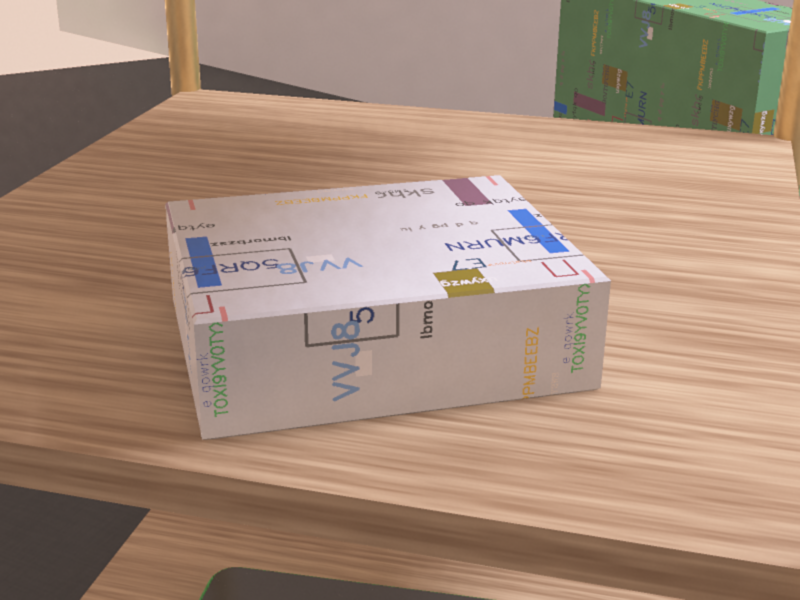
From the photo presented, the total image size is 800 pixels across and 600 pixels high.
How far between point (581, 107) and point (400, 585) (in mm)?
333

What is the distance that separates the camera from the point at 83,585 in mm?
508

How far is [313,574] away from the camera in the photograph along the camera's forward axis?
0.50 metres

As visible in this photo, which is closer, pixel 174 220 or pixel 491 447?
pixel 491 447

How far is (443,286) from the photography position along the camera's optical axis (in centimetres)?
25.7

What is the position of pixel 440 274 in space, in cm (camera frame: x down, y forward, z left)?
(-0.6, 26.3, -0.9)

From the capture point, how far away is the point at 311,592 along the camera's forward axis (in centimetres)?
47.5

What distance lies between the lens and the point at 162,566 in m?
0.50

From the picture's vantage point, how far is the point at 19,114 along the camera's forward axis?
4272mm

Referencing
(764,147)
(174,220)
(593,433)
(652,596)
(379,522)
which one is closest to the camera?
(379,522)

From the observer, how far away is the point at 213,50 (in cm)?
493.2

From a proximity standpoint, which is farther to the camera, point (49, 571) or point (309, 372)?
point (49, 571)

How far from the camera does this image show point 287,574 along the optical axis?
1.592ft

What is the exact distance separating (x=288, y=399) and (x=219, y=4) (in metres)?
4.79

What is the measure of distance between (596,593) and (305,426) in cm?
27.0

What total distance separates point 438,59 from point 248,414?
4.03m

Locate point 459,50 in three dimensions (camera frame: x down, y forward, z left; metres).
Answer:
(-0.886, 4.103, -0.211)
